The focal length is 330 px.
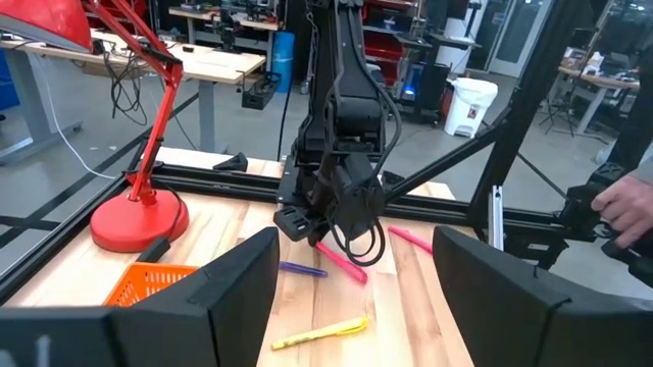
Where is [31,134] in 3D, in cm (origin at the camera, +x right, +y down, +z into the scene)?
(-207.8, -36.6, 227.8)

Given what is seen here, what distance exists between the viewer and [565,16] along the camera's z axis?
496 millimetres

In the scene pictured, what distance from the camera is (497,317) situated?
0.241 feet

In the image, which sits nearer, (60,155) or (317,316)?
(317,316)

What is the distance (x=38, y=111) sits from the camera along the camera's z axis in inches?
88.28

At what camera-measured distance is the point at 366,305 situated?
1.613 feet

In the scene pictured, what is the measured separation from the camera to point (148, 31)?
48.1 centimetres

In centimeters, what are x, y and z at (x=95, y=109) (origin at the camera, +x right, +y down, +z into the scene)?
(-215.8, -71.0, 301.8)

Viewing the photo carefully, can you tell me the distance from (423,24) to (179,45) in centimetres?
263.2

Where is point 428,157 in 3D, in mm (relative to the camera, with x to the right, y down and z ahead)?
(945, -278, 3161)

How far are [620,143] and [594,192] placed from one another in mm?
106

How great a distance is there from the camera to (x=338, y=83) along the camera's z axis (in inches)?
16.76

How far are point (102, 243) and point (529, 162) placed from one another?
3.538 meters

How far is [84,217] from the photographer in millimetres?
543

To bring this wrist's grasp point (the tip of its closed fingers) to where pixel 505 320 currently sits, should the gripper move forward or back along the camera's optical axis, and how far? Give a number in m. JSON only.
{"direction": "back", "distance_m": 0.039}

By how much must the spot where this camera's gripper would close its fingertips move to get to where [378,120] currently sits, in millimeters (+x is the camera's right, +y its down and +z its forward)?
(53, -104, 320)

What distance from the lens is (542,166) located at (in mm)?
3204

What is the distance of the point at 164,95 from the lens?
0.584 m

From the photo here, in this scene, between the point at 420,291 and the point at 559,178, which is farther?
the point at 559,178

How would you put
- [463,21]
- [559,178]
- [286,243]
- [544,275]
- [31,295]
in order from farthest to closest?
[463,21] > [559,178] > [286,243] > [31,295] > [544,275]

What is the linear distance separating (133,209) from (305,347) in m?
0.375

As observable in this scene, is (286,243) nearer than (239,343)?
No

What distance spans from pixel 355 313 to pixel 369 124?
268mm

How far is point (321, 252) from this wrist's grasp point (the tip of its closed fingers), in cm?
47.7

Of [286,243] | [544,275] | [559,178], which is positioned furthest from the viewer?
[559,178]

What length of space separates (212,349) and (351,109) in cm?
38.2

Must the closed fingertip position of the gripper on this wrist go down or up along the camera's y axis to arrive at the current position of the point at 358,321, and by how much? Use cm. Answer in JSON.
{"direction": "down", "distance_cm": 16.9}
